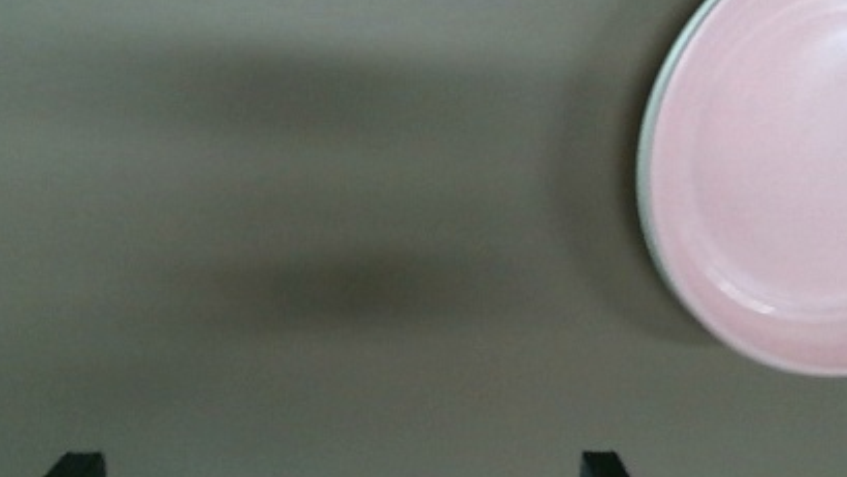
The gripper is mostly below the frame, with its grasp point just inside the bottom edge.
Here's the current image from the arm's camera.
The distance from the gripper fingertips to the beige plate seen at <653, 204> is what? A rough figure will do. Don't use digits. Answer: twenty-one centimetres
